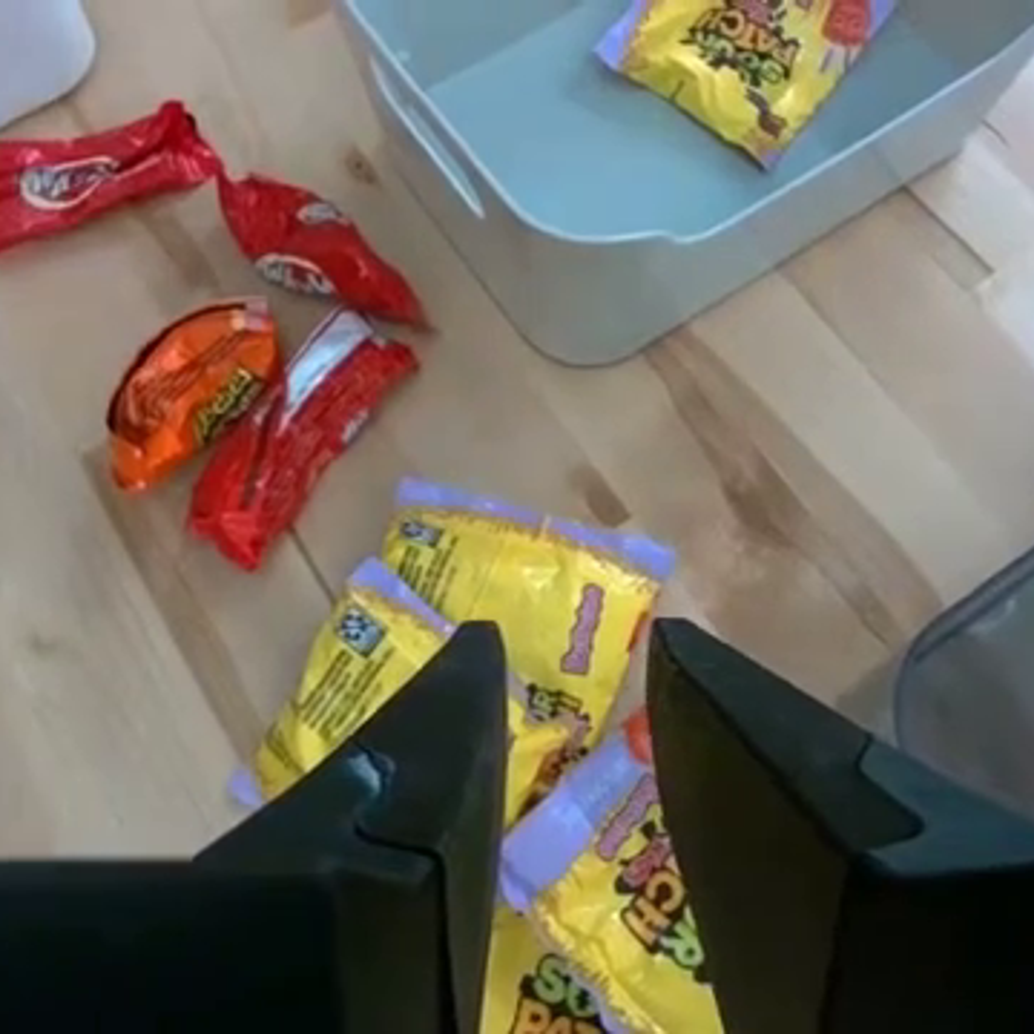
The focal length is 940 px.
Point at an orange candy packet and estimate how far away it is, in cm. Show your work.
Location: (199, 374)
Edge pixels: (112, 449), (270, 316)
Size in pixels = sqrt((270 - 112)^2 + (449 - 316)^2) = 207 px
Physical size: about 6.3 cm
Distance = focal length * physical size / size in pixels = 940 * 6.3 / 207 = 28.6 cm
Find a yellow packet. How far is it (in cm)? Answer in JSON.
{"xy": [748, 58], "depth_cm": 31.2}
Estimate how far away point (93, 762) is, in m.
0.259
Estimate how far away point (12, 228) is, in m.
0.304
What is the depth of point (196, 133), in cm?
31.6
